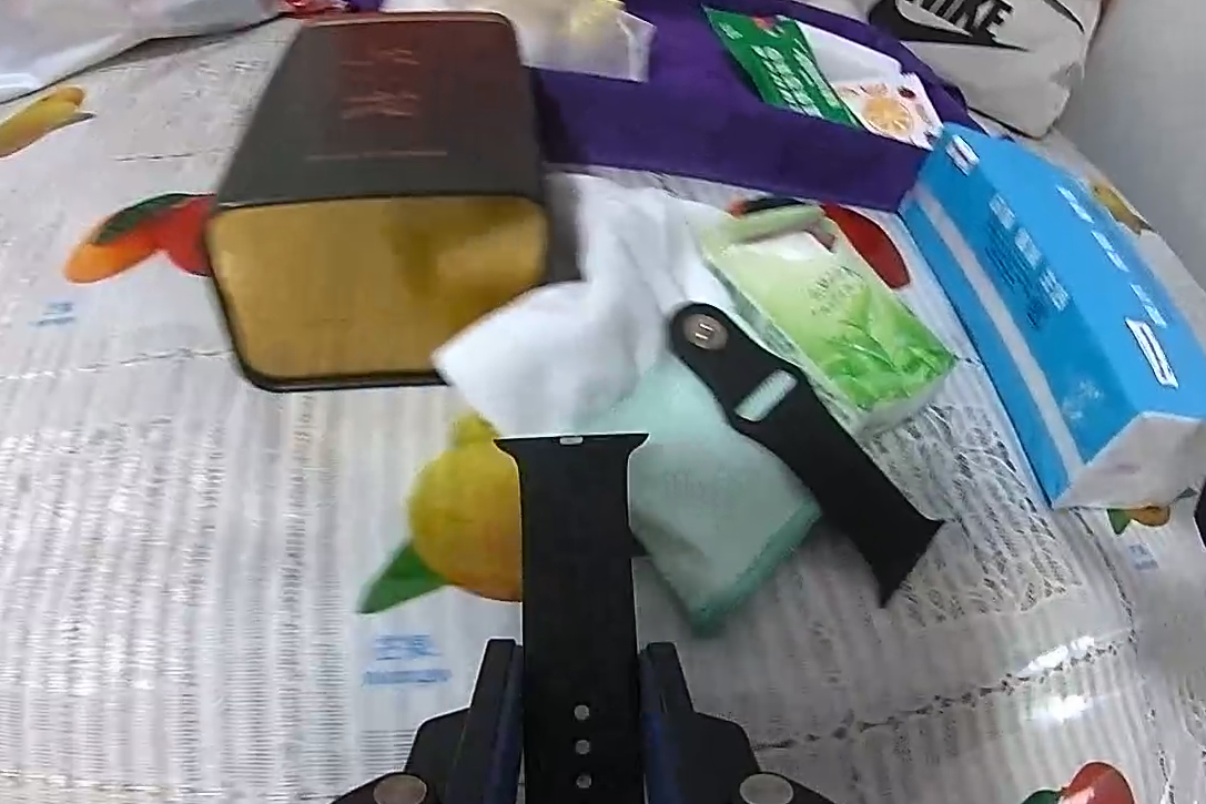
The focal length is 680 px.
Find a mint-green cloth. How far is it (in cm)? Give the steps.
Pixel: (721, 511)
Endpoints: (614, 406), (766, 576)
Apparent size = √((766 − 614)² + (576 − 406)²) = 228 px
Real size ≈ 5.3 cm
Distance from the camera = focal length × real size ÷ apparent size = 680 × 5.3 ÷ 228 = 15.8 cm
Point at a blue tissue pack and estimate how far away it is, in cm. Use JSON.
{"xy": [1116, 402], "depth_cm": 15.7}
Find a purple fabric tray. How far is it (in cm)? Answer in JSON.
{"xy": [697, 115], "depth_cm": 23.1}
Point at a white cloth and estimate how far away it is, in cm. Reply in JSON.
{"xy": [567, 352], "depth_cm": 14.7}
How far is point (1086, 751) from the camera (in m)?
0.14
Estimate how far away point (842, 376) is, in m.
0.17
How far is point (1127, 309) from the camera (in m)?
0.17
